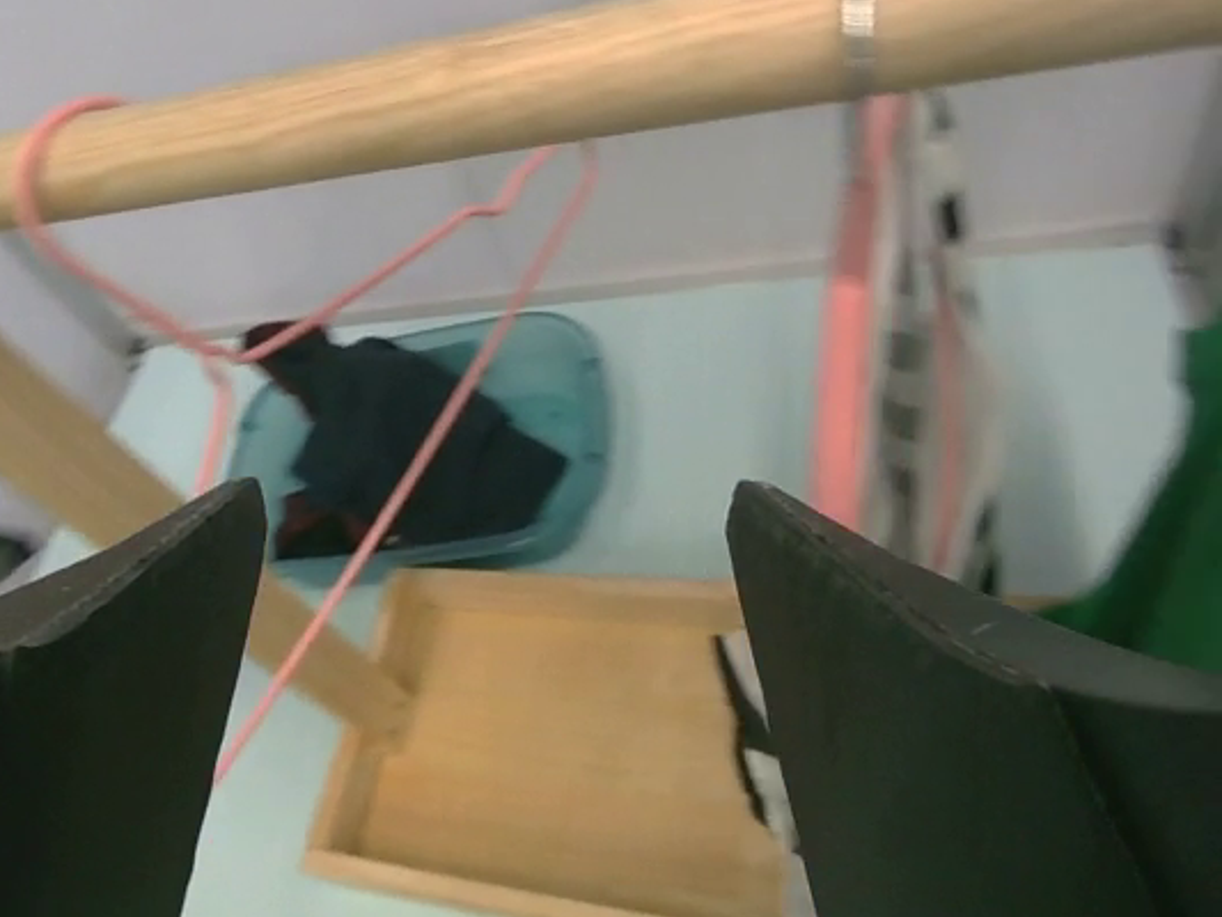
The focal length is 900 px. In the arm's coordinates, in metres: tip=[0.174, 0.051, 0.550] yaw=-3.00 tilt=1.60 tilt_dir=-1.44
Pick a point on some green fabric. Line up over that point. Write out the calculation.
Green fabric: pixel (1158, 608)
Where the gripper would land: below the picture
Error right in the picture ~ 0.186 m
Error up in the picture ~ 0.090 m
Picture right, in the arm's axes = (cos(yaw), sin(yaw)) = (cos(-3.00), sin(-3.00)) = (-0.990, -0.141)
Picture up, in the arm's axes = (-sin(yaw), cos(yaw)) = (0.141, -0.990)
Move = error right * picture right + error up * picture up = 0.186 * (-0.990, -0.141) + 0.090 * (0.141, -0.990) = (-0.171, -0.115) m
Goal = tip + move = (0.174, 0.051) + (-0.171, -0.115) = (0.003, -0.064) m
Distance to move = sqrt((-0.171)**2 + (-0.115)**2) = 0.206 m
Already lined up (within 0.02 m)? 0.206 >= 0.02, so no
